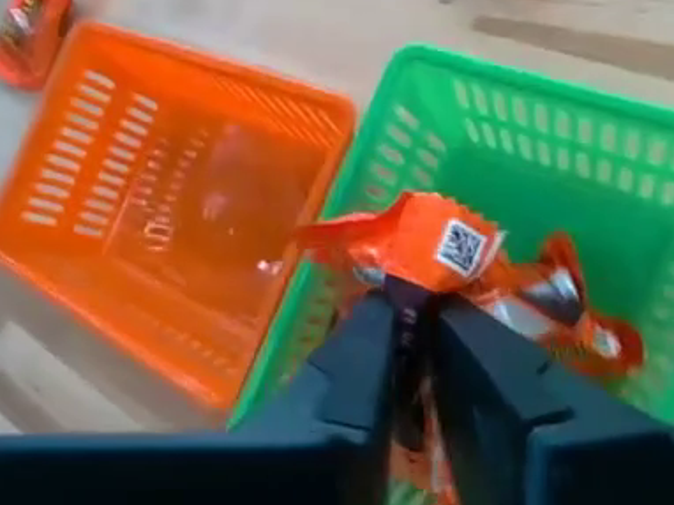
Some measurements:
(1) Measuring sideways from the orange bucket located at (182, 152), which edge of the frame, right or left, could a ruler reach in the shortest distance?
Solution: left
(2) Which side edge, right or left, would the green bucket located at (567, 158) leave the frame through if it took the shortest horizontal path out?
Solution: right
